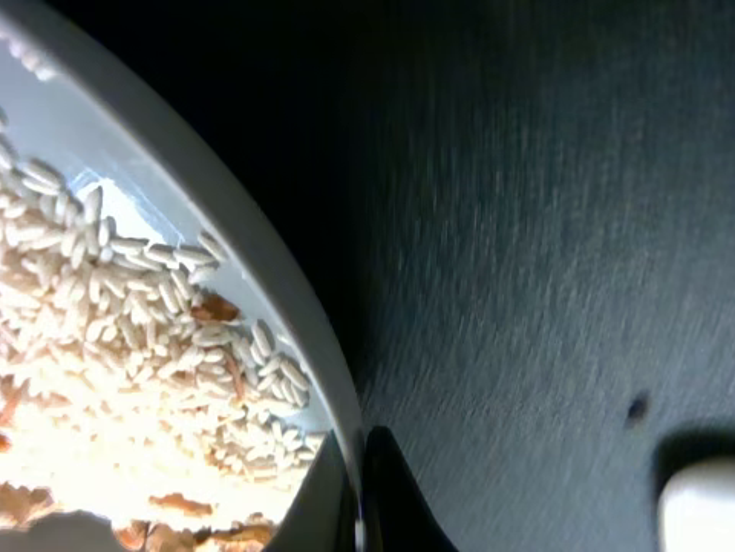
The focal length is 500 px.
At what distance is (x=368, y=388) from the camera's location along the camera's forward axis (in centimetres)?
10.8

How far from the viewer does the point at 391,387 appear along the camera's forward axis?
0.347ft

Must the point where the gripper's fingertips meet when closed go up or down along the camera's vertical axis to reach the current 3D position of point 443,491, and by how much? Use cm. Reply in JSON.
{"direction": "down", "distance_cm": 2.0}

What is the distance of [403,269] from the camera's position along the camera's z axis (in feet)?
0.29

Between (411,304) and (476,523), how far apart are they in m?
0.07

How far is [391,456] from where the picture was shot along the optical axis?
0.259 feet

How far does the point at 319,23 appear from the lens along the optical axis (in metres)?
0.07

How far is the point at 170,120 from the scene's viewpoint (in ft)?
0.27

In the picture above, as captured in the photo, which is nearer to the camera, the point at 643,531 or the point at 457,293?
the point at 457,293

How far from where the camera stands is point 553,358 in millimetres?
90

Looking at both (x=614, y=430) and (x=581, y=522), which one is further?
(x=581, y=522)

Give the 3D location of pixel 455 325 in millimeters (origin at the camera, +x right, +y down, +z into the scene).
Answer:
(16, 9, 92)

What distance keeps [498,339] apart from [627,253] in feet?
0.09

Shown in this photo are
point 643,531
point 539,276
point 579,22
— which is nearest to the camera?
point 579,22

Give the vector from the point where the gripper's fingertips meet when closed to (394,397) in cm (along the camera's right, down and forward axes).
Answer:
(0.7, -0.8, 1.2)

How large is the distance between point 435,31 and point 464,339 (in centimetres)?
5.3

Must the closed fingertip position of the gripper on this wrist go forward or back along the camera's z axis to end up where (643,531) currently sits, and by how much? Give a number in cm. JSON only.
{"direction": "forward", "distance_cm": 1.9}

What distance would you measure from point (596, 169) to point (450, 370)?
4.7 centimetres

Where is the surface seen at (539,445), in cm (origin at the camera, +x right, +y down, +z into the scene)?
(3.7, 3.6, 10.6)

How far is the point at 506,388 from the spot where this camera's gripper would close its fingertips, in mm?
31

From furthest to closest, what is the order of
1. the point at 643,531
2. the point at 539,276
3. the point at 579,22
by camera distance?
the point at 643,531 > the point at 539,276 > the point at 579,22

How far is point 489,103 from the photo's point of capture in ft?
0.22

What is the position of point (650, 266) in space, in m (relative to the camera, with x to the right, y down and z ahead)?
(0.043, -0.002, 0.075)

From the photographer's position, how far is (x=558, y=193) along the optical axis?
0.07 m

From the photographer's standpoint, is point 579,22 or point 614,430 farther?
point 614,430

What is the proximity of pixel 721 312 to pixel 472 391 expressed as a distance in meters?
0.04
